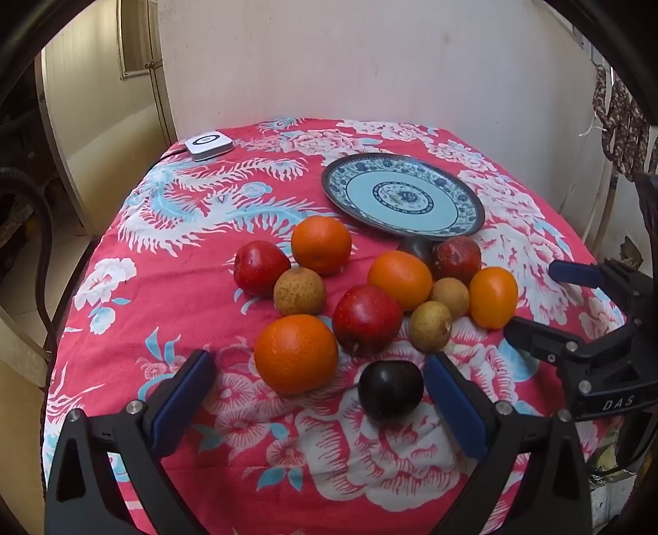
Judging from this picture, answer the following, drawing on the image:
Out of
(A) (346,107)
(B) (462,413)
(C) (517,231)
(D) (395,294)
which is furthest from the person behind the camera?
(A) (346,107)

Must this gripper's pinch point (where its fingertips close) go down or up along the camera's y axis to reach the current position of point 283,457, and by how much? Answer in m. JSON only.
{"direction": "down", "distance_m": 0.038}

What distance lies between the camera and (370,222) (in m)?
0.16

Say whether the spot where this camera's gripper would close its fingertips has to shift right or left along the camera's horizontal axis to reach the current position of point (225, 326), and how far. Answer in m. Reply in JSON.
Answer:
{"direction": "left", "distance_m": 0.048}

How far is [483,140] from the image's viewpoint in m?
0.45

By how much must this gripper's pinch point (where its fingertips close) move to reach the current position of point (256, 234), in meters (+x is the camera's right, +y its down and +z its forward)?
(-0.044, -0.068, 0.045)

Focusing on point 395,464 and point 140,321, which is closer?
point 395,464

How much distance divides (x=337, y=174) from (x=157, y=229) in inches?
6.73

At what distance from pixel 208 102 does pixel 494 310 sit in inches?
19.05

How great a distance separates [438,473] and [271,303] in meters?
0.12

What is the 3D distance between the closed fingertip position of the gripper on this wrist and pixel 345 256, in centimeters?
5.1

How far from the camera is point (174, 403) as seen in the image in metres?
0.07

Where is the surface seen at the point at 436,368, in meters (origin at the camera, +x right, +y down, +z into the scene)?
(0.049, 0.036, 0.092)

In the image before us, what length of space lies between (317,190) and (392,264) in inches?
4.92

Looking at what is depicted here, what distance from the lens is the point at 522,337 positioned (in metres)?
0.10

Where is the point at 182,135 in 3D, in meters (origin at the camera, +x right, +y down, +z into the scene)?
(-0.248, -0.268, 0.357)

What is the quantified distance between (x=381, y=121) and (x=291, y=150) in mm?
249

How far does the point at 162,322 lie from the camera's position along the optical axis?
4.96 inches

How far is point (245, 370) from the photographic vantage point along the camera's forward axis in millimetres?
111

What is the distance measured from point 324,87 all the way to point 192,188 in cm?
30.8

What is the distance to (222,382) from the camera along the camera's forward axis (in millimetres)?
106

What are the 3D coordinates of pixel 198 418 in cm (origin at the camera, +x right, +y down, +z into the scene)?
(-5.3, 6.1, 9.1)

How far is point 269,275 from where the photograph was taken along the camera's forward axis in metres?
0.13

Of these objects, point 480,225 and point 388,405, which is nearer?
point 388,405

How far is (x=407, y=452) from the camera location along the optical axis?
0.09 meters

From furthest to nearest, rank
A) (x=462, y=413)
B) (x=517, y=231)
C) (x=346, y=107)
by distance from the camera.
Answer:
(x=346, y=107), (x=517, y=231), (x=462, y=413)

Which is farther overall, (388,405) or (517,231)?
(517,231)
